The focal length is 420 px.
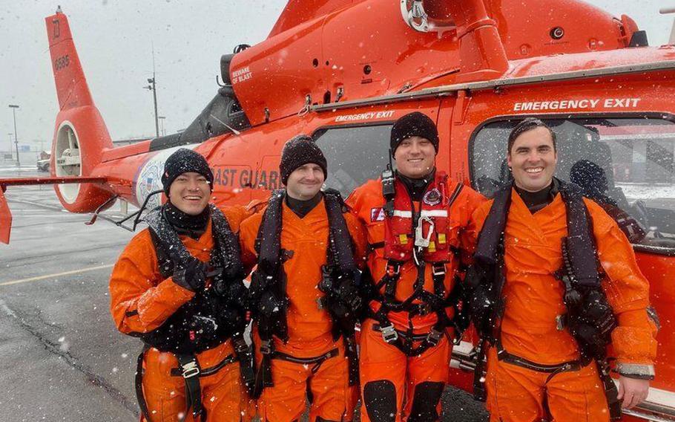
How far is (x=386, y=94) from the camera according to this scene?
2.97 m

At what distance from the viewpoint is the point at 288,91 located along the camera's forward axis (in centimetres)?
392

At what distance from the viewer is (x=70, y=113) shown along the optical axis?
6.57m

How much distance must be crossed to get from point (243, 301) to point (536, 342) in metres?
1.32

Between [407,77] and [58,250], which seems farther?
[58,250]

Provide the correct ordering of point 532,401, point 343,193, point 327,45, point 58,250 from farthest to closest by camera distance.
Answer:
1. point 58,250
2. point 327,45
3. point 343,193
4. point 532,401

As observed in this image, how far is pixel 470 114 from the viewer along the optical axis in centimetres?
236

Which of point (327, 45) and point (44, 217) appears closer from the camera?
point (327, 45)

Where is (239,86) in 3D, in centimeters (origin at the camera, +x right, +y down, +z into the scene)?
(-100, -127, 433)

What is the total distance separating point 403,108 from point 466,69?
1.46ft

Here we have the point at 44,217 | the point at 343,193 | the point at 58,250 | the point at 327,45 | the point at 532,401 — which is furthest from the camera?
the point at 44,217

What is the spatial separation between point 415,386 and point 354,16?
2.84 meters

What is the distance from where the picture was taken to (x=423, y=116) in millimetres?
1999

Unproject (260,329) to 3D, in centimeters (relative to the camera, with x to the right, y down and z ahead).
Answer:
(-37, 57, 203)

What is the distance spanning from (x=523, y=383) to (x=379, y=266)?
0.78 meters

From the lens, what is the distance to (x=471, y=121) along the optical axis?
92.0 inches

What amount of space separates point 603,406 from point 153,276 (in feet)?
6.57

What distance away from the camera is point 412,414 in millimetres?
2008

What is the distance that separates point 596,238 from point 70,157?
23.4 ft

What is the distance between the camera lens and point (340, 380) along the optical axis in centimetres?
208

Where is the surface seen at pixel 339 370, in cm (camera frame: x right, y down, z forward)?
(1, 79, 209)

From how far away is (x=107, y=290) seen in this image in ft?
18.8

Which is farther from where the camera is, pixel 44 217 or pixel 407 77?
pixel 44 217
